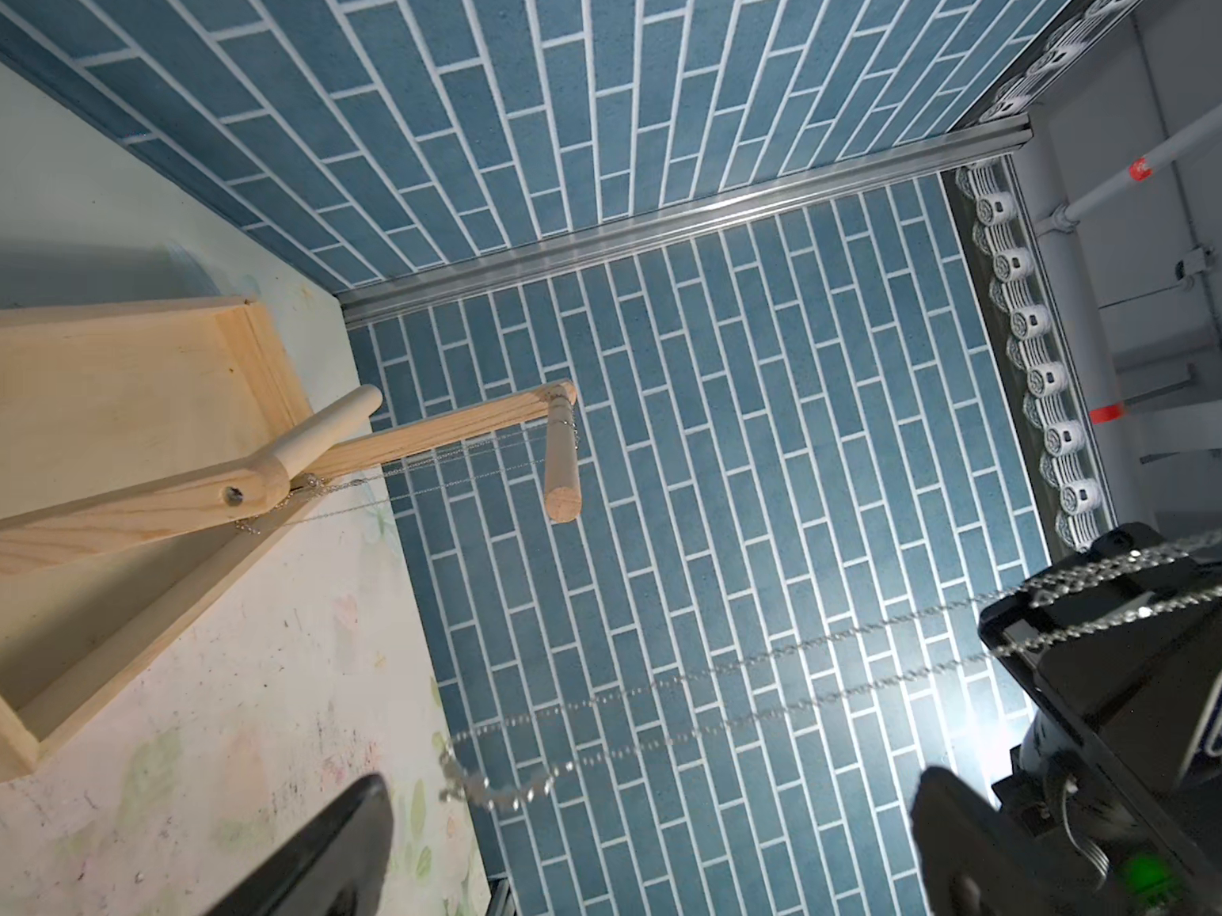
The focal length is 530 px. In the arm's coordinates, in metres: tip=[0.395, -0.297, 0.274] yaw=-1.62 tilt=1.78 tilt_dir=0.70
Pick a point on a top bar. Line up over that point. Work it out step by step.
Top bar: pixel (560, 459)
Going straight down, the gripper lands: left of the picture
Gap right in the picture ≈ -0.122 m, ignoring height (the point only appears right of the landing spot because of the viewpoint)
Gap up in the picture ≈ 0.159 m
Picture right, in the arm's axes = (cos(yaw), sin(yaw)) = (cos(-1.62), sin(-1.62)) = (-0.049, -0.999)
Picture up, in the arm's axes = (-sin(yaw), cos(yaw)) = (0.999, -0.049)
Move = gap right * picture right + gap up * picture up = -0.122 * (-0.049, -0.999) + 0.159 * (0.999, -0.049) = (0.165, 0.114) m
Goal = tip + move = (0.395, -0.297) + (0.165, 0.114) = (0.560, -0.183) m
Length of the move = sqrt(0.165^2 + 0.114^2) = 0.201 m
Lined up before the move (within 0.02 m)? 0.201 >= 0.02, so no
